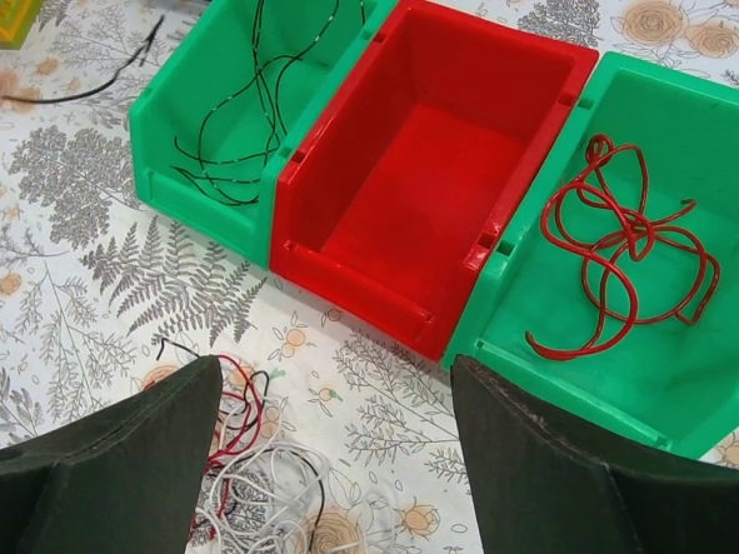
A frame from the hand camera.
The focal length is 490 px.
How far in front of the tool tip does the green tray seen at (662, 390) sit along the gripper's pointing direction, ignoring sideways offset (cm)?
5.4
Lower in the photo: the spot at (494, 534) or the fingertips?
The spot at (494, 534).
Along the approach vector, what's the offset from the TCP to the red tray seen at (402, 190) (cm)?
19.7
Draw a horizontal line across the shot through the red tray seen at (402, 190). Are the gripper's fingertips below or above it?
Below.
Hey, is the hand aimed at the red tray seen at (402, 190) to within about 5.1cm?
No.
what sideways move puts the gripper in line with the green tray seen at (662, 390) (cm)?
17.7 to the right
